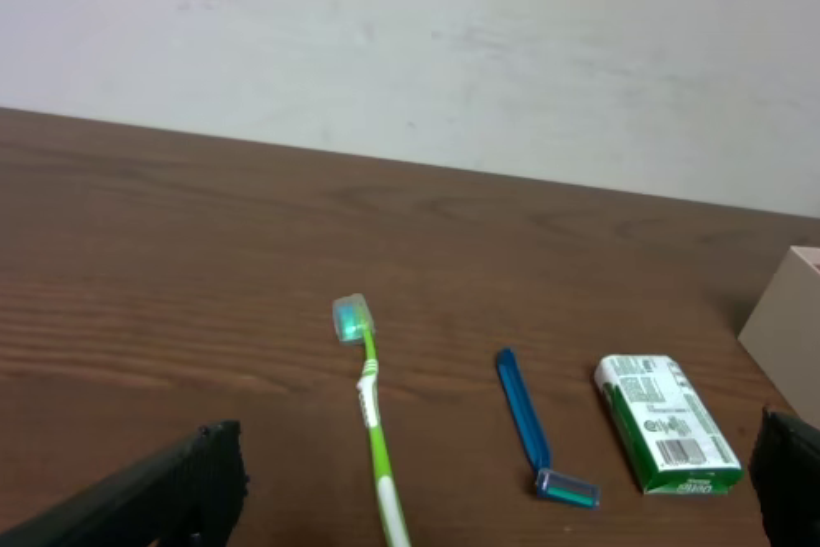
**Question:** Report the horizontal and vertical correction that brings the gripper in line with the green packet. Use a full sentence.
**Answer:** The sideways and vertical offset from the gripper's axis to the green packet is 10 centimetres to the right and 15 centimetres down.

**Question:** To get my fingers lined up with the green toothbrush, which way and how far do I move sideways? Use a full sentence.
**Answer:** Centering the tool tip on the green toothbrush calls for a sideways translation of 9 centimetres to the left.

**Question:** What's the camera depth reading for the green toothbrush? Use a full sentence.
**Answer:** The green toothbrush appears at a camera distance of 35 centimetres.

